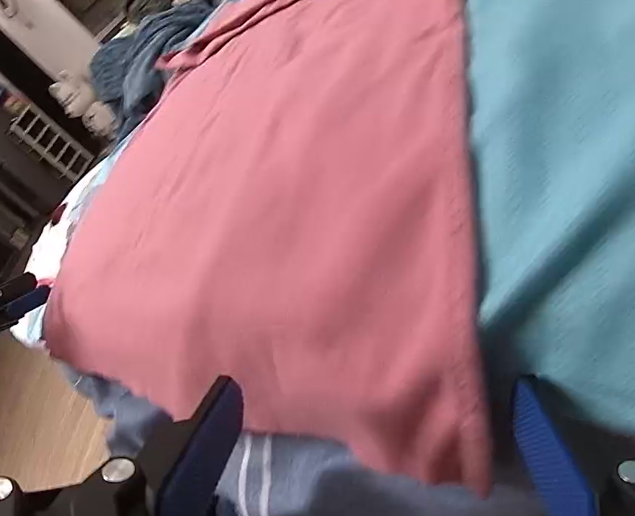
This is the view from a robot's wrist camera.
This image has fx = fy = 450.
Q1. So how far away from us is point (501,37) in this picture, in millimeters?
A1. It's about 151 mm away.

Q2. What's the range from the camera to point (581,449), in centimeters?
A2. Looks like 7.6 cm.

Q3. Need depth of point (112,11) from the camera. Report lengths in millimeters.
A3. I'd estimate 3361 mm.

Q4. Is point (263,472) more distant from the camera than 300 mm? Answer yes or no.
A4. No.

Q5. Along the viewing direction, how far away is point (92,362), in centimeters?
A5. Estimated at 33.0 cm.

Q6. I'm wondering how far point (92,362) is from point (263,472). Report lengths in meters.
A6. Best guess: 0.194 m.

